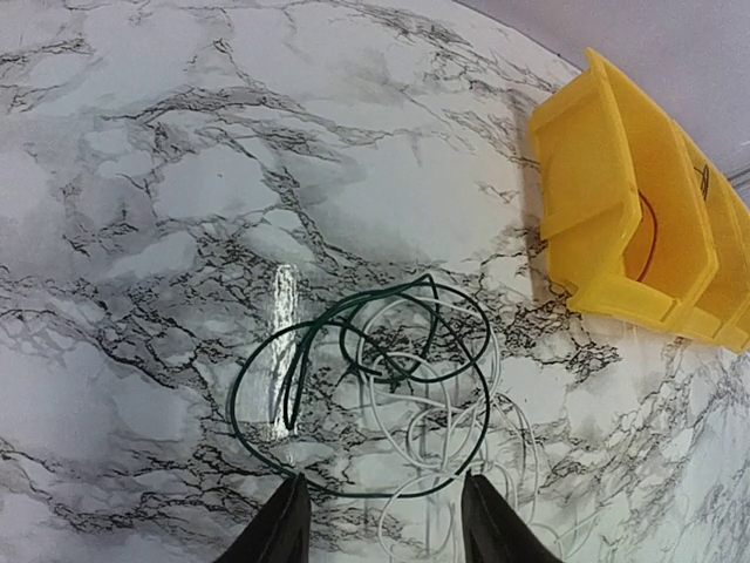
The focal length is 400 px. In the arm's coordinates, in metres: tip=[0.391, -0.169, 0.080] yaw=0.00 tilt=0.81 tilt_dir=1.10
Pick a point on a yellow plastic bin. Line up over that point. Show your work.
Yellow plastic bin: pixel (634, 264)
Going straight down, the gripper lands at: (313, 458)
Offset right in the image: about 0.250 m
Offset up in the image: about 0.116 m
Image right, in the arm's axes = (cos(yaw), sin(yaw)) = (cos(0.00), sin(0.00)) = (1.000, 0.000)
Image up, in the arm's axes = (-sin(yaw), cos(yaw)) = (0.000, 1.000)
Move = offset right * image right + offset up * image up = 0.250 * (1.000, 0.000) + 0.116 * (0.000, 1.000) = (0.250, 0.116) m
New position = tip + move = (0.391, -0.169) + (0.250, 0.116) = (0.641, -0.053) m
Distance to move = sqrt(0.250^2 + 0.116^2) = 0.276 m
Already lined up (within 0.02 m)? 0.276 >= 0.02, so no
